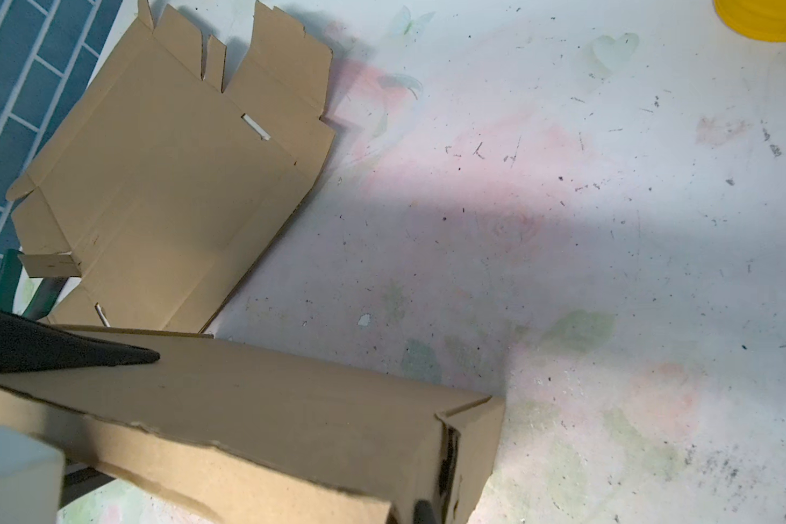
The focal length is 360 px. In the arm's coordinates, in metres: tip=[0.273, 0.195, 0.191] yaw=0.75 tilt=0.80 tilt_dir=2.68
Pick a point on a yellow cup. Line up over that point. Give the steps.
Yellow cup: at (772, 7)
Spot straight below the gripper: (402, 521)
Offset right in the image ≈ 0.208 m
Offset up in the image ≈ 0.273 m
Image right, in the arm's axes = (cos(yaw), sin(yaw)) = (cos(0.75), sin(0.75)) = (0.732, 0.682)
Image up, in the arm's axes = (-sin(yaw), cos(yaw)) = (-0.682, 0.732)
Move = offset right × image right + offset up × image up = 0.208 × (0.732, 0.682) + 0.273 × (-0.682, 0.732) = (-0.034, 0.342) m
Goal = tip + move = (0.273, 0.195) + (-0.034, 0.342) = (0.239, 0.537) m
Length of the move = √((-0.034)² + 0.342²) = 0.344 m
Lined up before moving (within 0.02 m)? 0.344 ≥ 0.02, so no
